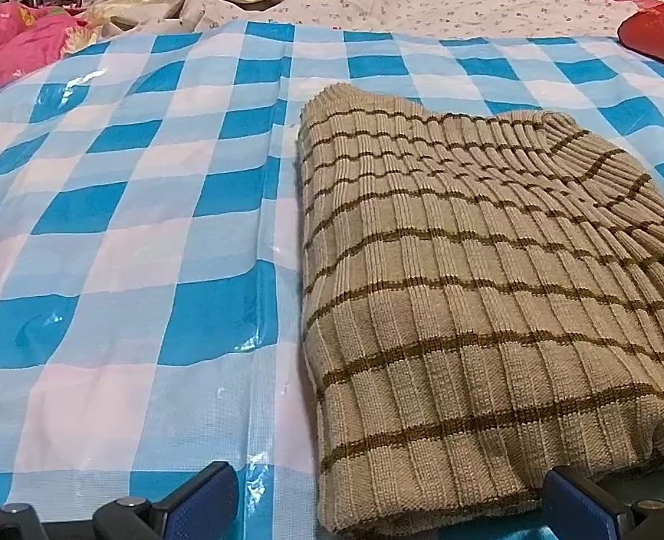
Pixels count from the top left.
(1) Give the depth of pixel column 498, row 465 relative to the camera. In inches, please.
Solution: 5.6 inches
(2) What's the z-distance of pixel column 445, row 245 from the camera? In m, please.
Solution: 0.192 meters
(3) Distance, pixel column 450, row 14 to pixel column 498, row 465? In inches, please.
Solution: 29.1 inches
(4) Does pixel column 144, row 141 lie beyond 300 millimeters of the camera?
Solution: Yes
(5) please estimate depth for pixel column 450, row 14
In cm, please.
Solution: 72.2 centimeters
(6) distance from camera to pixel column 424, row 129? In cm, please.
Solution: 29.7 centimeters
